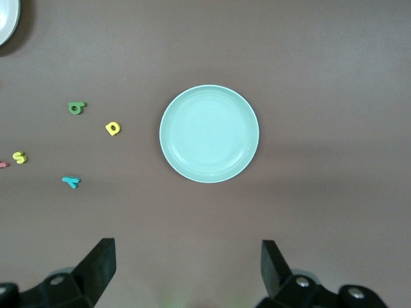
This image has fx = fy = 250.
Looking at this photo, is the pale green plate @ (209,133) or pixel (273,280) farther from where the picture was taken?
The pale green plate @ (209,133).
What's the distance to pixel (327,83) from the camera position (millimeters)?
Around 495 mm.
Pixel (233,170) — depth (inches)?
Around 20.6 in.
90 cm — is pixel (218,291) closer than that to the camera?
Yes.
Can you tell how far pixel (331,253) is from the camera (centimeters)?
Around 59.5 cm.
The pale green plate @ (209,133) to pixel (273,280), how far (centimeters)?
Around 40.9 cm.
